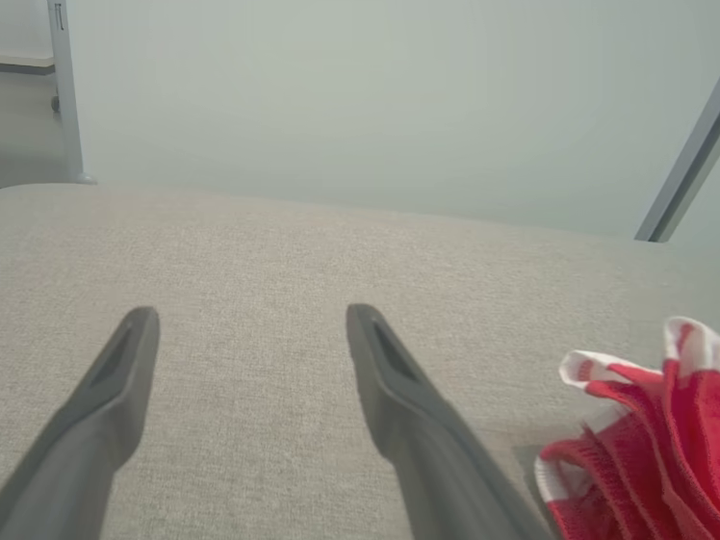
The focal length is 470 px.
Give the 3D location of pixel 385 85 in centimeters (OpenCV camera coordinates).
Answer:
(3.6, -28.0, 74.6)

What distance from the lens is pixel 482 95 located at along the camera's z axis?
0.771 m

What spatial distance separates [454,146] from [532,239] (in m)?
0.350

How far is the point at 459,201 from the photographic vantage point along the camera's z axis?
861mm

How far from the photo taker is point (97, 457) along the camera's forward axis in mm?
63

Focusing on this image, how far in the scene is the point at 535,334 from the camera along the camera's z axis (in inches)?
13.45

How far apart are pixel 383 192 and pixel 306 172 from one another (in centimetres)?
13.6

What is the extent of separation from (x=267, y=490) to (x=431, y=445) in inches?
6.24

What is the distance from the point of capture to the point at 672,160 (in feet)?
2.810

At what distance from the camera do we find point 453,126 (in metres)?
0.791

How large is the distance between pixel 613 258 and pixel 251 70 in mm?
541

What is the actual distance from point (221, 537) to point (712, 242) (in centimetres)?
101.6

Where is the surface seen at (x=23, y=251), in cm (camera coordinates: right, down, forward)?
(-25.7, -1.5, 32.1)

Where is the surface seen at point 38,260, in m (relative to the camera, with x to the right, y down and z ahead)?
(-0.238, -0.008, 0.314)

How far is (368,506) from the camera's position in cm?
21.1

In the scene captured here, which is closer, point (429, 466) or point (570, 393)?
point (429, 466)

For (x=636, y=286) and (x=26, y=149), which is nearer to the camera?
(x=636, y=286)

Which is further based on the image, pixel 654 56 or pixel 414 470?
pixel 654 56

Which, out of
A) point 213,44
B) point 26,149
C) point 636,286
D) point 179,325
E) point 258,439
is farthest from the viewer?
point 26,149

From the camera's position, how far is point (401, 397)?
0.266 feet

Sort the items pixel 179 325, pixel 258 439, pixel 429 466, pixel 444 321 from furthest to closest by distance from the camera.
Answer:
pixel 444 321 → pixel 179 325 → pixel 258 439 → pixel 429 466

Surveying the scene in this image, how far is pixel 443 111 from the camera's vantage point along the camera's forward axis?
77.6 centimetres

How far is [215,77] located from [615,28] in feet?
1.890
